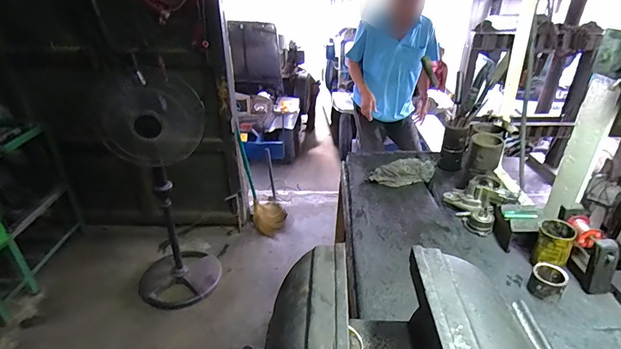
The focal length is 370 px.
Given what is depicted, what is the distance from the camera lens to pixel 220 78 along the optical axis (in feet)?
6.27

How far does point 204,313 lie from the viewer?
6.140ft

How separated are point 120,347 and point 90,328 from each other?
19.1 centimetres

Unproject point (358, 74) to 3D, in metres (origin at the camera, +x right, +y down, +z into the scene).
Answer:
(0.272, -0.570, 2.101)

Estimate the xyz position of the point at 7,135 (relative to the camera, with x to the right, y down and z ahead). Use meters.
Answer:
(-1.500, -0.194, 1.816)

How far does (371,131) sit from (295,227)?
0.79m

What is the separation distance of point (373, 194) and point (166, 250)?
4.655ft

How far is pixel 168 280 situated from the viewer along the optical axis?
1.94 metres

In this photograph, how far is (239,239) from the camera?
2325 mm

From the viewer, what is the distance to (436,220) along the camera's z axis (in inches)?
43.58

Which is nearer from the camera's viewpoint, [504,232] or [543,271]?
[543,271]

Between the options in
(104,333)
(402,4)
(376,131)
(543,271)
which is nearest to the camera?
(543,271)

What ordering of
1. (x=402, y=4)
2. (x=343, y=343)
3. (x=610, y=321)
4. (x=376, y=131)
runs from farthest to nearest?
1. (x=376, y=131)
2. (x=402, y=4)
3. (x=610, y=321)
4. (x=343, y=343)

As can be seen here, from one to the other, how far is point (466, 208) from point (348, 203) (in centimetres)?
36.8

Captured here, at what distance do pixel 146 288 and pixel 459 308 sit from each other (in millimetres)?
1811

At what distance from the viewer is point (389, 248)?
1.00m

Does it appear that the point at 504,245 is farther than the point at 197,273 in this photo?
No

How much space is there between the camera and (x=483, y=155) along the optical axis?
1.05 metres

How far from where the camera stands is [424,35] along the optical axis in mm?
2076

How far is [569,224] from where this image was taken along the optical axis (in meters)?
0.87

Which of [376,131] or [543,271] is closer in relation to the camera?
[543,271]

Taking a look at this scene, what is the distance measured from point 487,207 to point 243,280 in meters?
1.41

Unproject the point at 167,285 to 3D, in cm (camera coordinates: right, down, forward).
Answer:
(-74.8, 57.8, 191.8)
